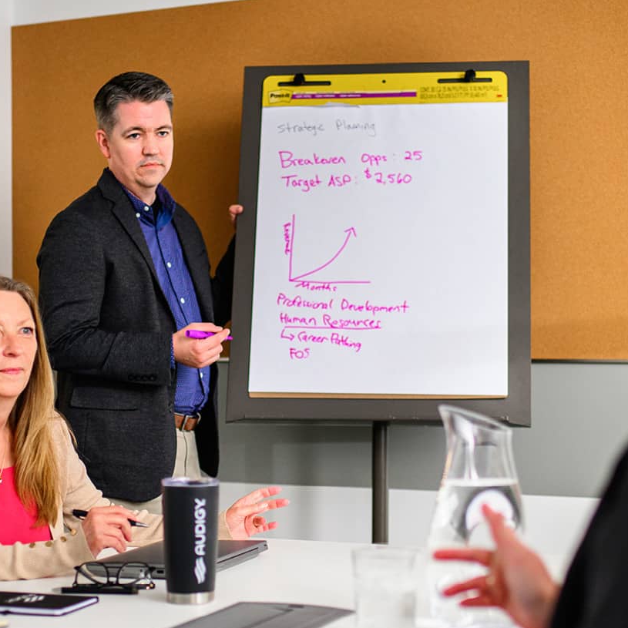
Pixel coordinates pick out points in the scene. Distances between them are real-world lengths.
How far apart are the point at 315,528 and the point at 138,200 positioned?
3.87 ft

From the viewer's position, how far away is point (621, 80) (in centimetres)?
302

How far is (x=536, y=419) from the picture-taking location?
308cm

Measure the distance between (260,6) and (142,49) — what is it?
46cm

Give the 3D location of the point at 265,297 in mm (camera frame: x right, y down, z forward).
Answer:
(-139, -46, 3004)

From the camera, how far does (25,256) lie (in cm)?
381

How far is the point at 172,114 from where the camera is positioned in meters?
3.55

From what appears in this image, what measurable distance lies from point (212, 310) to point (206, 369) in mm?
176

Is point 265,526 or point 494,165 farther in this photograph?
point 494,165

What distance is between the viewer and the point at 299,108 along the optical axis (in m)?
3.09

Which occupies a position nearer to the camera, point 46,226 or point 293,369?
point 293,369

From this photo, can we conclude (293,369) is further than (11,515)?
Yes

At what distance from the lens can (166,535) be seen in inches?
48.7

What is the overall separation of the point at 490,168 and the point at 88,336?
3.91 feet

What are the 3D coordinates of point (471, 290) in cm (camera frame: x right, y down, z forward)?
(44, -6, 286)

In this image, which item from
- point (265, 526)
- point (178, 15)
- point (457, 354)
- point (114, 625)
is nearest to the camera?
point (114, 625)

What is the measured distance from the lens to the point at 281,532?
338cm

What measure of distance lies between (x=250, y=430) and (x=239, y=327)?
1.89 feet

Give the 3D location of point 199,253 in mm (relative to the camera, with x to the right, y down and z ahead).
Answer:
(-341, -178, 3124)

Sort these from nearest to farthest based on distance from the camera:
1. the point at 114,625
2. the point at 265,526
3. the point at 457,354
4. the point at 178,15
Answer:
the point at 114,625, the point at 265,526, the point at 457,354, the point at 178,15

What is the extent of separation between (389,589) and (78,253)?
2011 millimetres

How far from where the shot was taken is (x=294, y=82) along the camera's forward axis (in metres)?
3.10

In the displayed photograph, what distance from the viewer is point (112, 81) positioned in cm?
305
